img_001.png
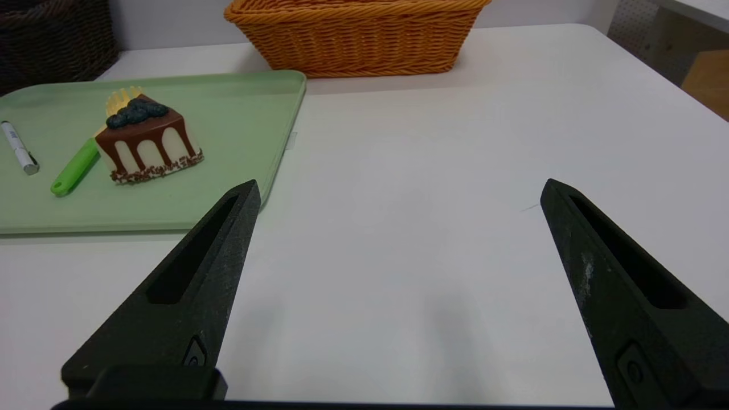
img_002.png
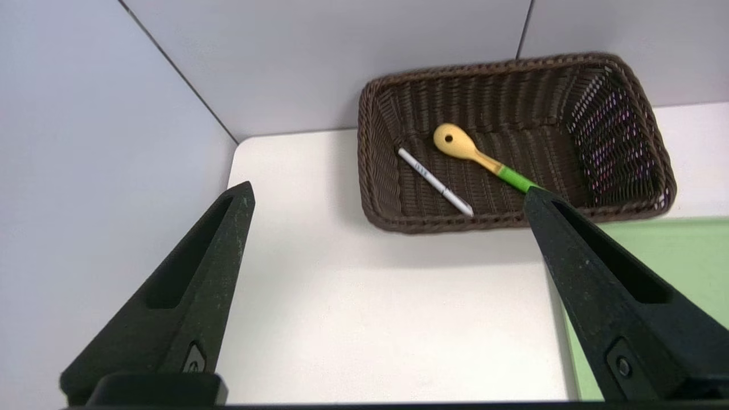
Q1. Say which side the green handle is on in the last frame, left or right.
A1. Right

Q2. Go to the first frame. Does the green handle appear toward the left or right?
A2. Left

